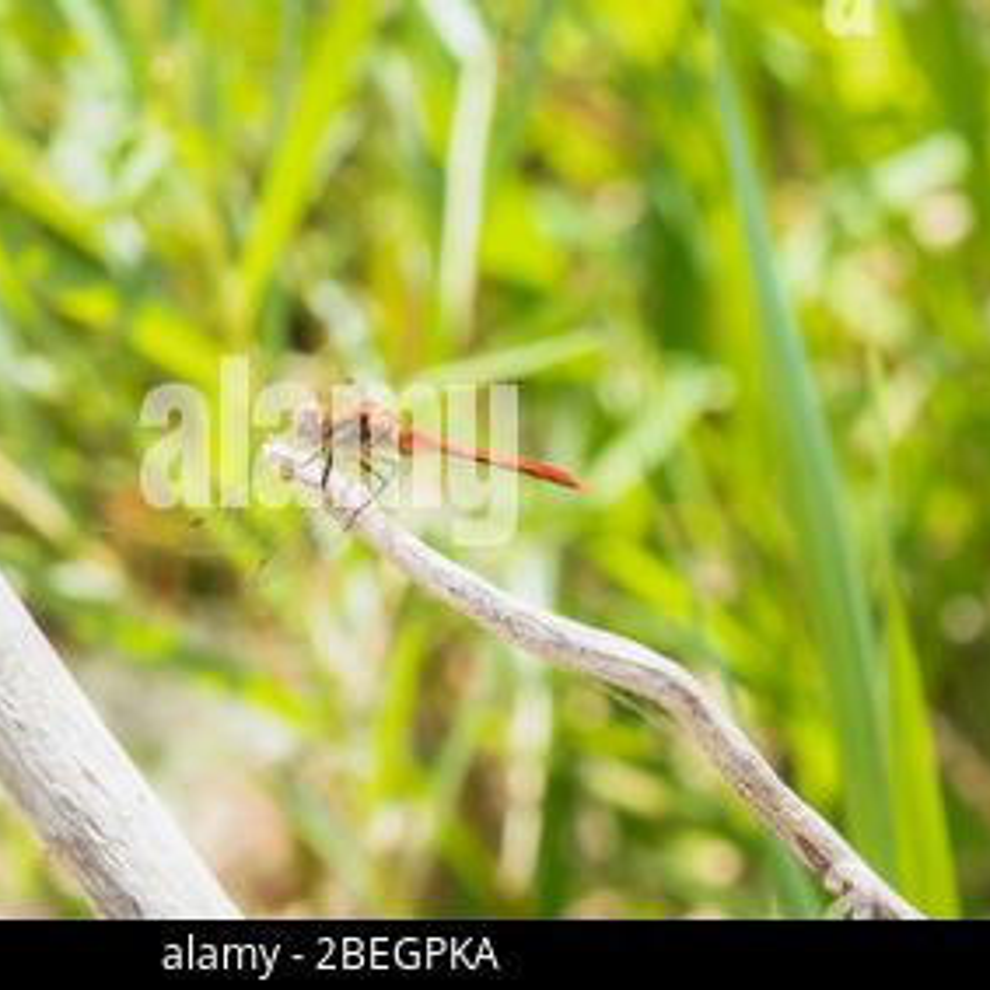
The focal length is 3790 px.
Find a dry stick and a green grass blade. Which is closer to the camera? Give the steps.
Dry stick: pixel (606, 669), depth ≈ 45.7 cm
Green grass blade: pixel (911, 729), depth ≈ 57.1 cm
Depths: 45.7 < 57.1
Closer to the camera: dry stick
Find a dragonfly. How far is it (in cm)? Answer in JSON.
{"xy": [407, 442], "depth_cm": 56.6}
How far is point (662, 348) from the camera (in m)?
0.806
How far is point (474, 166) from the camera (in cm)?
72.1
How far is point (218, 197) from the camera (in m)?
0.713
